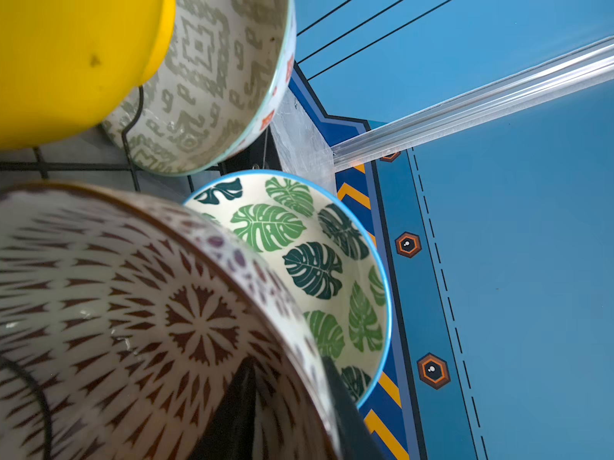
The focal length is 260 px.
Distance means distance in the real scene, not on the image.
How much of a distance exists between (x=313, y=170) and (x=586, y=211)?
404 millimetres

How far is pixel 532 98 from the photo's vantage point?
0.47 meters

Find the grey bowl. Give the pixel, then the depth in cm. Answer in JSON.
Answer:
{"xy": [207, 79], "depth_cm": 15.5}

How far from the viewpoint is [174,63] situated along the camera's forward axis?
15.2 centimetres

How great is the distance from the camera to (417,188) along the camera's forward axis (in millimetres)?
527

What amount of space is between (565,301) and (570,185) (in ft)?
0.54

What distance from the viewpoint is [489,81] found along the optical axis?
1.572 feet

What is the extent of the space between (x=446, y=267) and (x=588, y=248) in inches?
6.88

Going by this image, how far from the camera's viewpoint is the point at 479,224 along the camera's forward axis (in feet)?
1.52

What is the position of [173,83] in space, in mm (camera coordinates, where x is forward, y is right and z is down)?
(154, -84, -86)

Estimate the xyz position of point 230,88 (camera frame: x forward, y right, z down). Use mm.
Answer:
(152, -47, -80)

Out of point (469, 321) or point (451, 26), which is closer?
point (451, 26)

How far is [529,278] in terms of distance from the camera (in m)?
0.41

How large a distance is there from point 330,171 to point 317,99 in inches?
5.02

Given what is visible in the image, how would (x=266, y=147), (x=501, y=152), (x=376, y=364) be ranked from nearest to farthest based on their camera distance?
(x=376, y=364)
(x=266, y=147)
(x=501, y=152)

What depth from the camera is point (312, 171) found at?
1.385 feet

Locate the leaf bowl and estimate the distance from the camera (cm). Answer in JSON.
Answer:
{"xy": [306, 247], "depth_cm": 16.1}

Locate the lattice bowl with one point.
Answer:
[126,318]

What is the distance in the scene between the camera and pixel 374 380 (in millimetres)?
115
